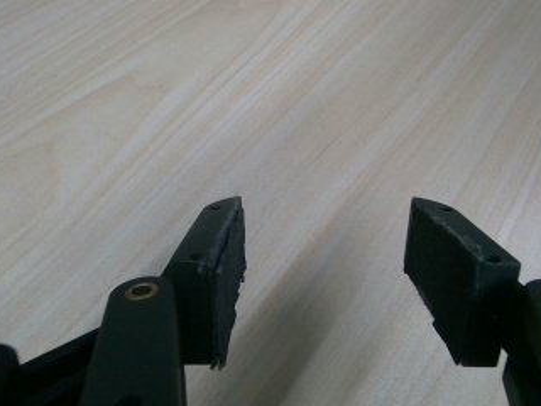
Which is nearer to us in this shot, the bare table seen at 190,102 or the surface at 460,279?
A: the bare table seen at 190,102 B: the surface at 460,279
Answer: B
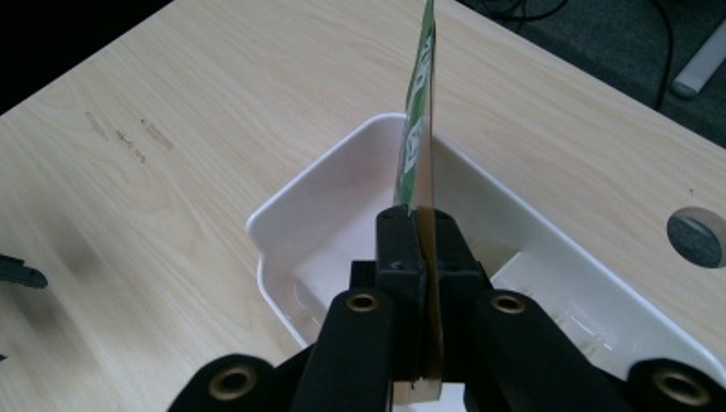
Which is nearer to us in this shot, the tray seen at 285,203 or the surface at 46,300?
A: the tray seen at 285,203 B: the surface at 46,300
Answer: A
